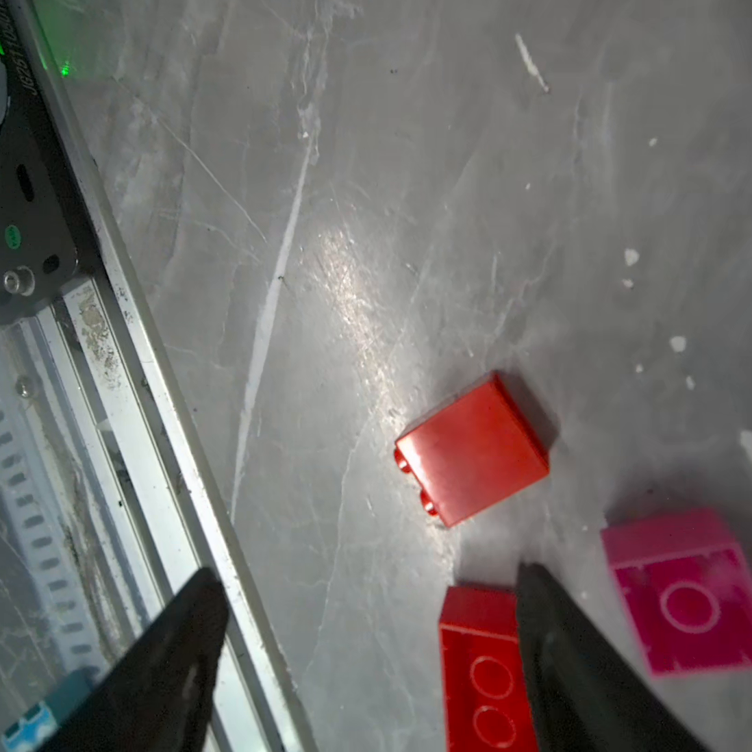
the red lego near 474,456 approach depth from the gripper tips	0.051 meters
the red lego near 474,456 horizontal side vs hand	Right
